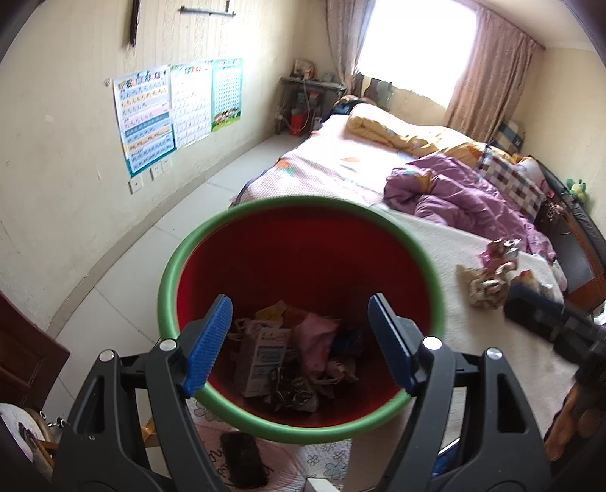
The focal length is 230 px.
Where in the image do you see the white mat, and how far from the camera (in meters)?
(455,242), 0.345 meters

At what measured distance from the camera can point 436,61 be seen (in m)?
1.742

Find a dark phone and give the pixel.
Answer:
[242,458]

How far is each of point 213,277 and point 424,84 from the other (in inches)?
116.97

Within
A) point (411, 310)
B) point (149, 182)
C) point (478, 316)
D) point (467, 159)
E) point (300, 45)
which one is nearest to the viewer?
point (411, 310)

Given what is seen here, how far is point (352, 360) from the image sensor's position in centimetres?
27.8

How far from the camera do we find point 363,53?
6.604 feet

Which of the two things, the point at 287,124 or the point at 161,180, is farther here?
the point at 287,124

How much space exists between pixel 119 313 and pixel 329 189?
1.236 m

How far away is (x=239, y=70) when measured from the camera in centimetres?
152.6

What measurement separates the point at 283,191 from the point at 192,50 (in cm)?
116.7

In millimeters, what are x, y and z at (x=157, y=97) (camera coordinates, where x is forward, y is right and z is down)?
(961, -824, -803)

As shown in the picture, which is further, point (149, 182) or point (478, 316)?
point (149, 182)

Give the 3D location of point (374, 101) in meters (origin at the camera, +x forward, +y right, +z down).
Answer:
(2.315, 0.855, -1.594)

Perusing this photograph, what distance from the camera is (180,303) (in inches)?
6.37

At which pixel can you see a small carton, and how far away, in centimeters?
(261,356), 27.2 centimeters

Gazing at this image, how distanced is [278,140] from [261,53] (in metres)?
1.058

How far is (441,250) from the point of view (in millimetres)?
324

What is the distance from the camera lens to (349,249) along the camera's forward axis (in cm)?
27.8

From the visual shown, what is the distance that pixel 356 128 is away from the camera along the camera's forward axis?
5.215 ft
